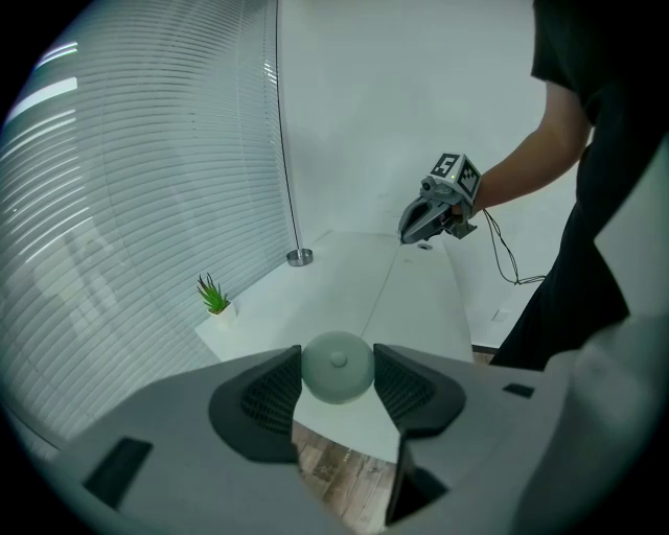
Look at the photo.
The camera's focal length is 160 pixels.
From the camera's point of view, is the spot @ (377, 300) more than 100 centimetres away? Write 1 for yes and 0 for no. 0
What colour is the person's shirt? Black
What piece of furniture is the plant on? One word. Table
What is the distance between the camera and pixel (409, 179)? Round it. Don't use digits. Sixty-six centimetres
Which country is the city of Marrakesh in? Marrakesh is in Morocco.
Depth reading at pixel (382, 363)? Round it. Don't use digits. Eight centimetres
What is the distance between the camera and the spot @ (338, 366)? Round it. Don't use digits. Nine centimetres
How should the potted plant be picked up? Grip it gently by its pot and keep it upright so the leaves aren't crushed.
